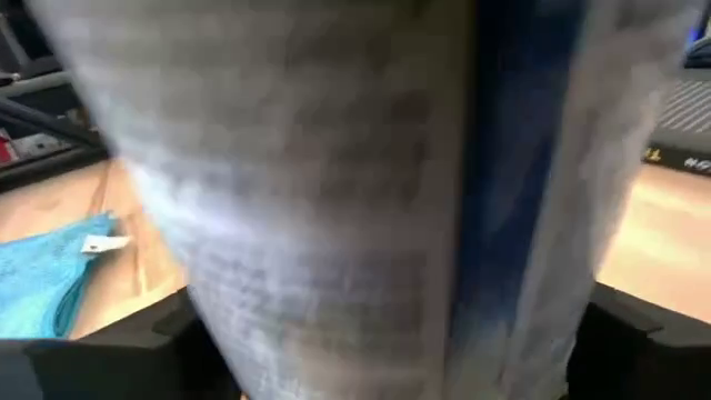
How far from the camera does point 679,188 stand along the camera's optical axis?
22.4 centimetres

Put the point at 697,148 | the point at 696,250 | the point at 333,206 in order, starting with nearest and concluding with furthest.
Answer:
the point at 333,206 → the point at 696,250 → the point at 697,148

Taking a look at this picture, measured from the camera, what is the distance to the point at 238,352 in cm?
6.5

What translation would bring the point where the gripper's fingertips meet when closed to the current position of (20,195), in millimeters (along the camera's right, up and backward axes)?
(-447, 25, -360)

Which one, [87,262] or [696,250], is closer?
[696,250]

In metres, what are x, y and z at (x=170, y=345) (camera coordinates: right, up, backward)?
(-0.027, -0.022, -0.054)

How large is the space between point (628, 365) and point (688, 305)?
0.14 metres

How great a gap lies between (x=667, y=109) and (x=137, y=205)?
498mm

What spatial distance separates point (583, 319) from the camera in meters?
0.07

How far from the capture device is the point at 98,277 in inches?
10.60

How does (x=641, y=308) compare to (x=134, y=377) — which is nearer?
(x=134, y=377)

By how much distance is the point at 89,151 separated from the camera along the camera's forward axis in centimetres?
47.6

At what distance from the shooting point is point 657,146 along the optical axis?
0.812 ft

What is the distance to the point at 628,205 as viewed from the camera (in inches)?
8.67

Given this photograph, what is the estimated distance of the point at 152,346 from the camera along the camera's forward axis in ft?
0.16

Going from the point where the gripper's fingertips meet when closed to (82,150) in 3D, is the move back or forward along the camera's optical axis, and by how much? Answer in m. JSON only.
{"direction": "forward", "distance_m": 0.364}

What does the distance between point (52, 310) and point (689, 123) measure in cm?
45.6

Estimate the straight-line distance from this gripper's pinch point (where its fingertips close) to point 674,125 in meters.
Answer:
0.29

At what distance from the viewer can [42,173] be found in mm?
479

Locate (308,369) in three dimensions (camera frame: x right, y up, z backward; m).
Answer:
(-0.007, -0.027, -0.057)

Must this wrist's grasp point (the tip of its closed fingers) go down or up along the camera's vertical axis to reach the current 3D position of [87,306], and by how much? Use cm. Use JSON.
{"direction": "down", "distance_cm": 5.2}

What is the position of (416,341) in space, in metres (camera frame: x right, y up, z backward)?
(0.009, -0.021, -0.052)

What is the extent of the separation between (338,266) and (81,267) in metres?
0.30

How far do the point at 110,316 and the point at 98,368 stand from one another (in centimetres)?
22.8

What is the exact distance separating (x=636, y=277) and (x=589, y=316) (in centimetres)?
13.8

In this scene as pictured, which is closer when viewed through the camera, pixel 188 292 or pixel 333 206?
pixel 333 206

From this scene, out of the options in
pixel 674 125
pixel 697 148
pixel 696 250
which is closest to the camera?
pixel 696 250
